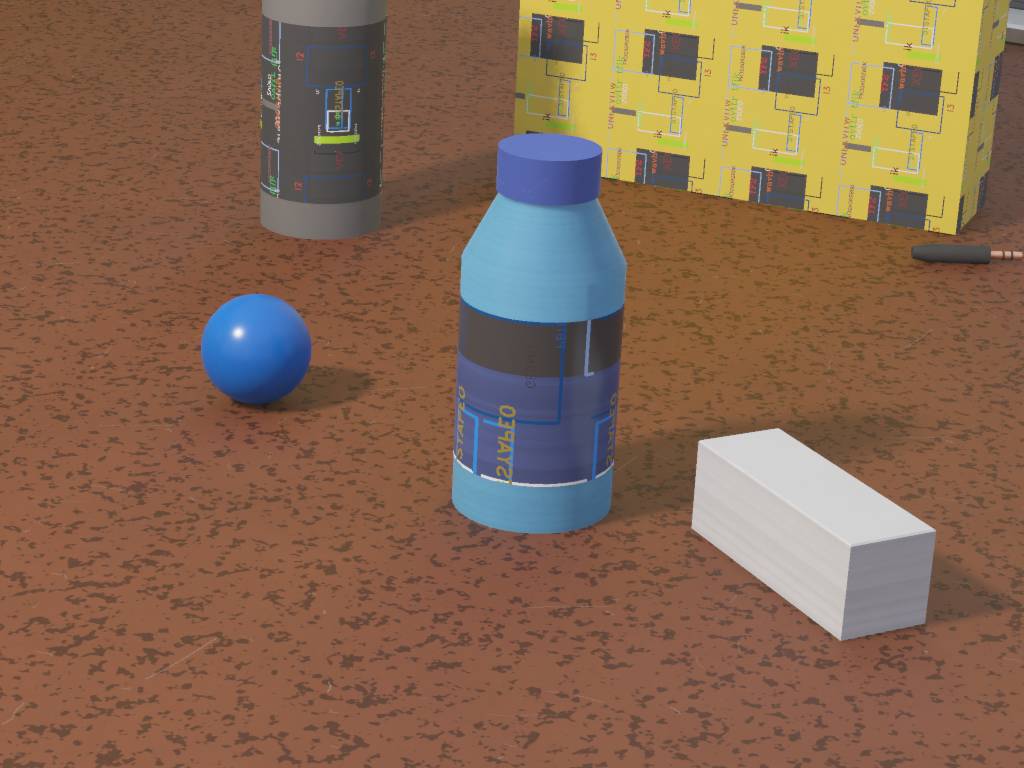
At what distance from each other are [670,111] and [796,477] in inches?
15.40

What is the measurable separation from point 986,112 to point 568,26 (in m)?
0.19

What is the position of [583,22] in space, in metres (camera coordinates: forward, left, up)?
(1.028, -0.031, 0.159)

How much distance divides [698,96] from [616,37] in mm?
45

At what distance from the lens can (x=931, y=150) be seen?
0.98 meters

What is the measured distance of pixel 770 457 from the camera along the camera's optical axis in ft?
2.21

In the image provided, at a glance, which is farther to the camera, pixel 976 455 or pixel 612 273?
pixel 976 455

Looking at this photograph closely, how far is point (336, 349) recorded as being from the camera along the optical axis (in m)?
0.82

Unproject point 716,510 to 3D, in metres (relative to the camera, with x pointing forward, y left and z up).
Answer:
(0.680, -0.060, -0.037)

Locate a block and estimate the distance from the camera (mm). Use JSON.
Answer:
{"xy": [813, 533], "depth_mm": 635}

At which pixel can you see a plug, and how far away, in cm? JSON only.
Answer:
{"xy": [960, 253], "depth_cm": 94.9}

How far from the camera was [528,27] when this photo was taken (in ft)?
3.41

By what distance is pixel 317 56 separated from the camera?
0.92m

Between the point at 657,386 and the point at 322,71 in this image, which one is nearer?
the point at 657,386

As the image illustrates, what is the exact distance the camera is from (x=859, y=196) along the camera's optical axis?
1000 mm

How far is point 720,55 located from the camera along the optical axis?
1.01 meters

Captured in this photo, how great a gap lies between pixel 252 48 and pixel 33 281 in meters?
0.40

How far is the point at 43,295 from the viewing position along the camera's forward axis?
86.4 centimetres

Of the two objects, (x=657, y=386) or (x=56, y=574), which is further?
(x=657, y=386)
